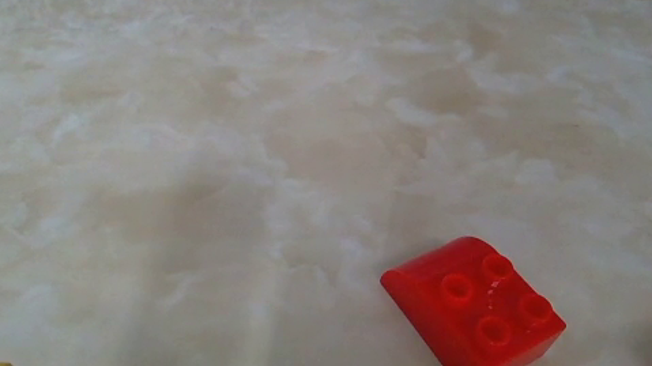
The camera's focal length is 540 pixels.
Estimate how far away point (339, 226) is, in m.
0.204
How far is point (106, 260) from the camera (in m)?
0.193
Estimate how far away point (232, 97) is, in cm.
25.6
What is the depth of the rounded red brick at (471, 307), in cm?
16.6
